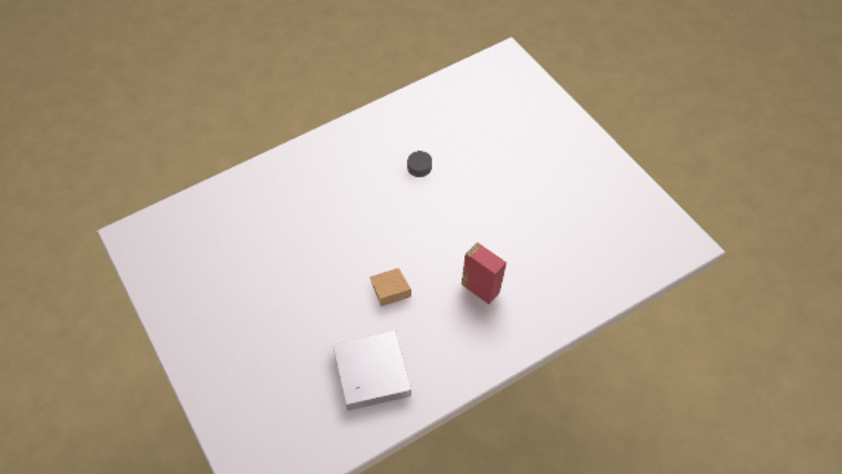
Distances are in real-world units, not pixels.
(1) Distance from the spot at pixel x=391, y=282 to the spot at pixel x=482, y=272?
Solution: 135 millimetres
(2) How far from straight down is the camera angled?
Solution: 34°
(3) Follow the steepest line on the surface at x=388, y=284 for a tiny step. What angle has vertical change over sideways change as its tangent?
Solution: 24°
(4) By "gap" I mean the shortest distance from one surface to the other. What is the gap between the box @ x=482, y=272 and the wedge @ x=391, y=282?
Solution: 73 millimetres
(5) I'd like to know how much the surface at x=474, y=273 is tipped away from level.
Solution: 90°
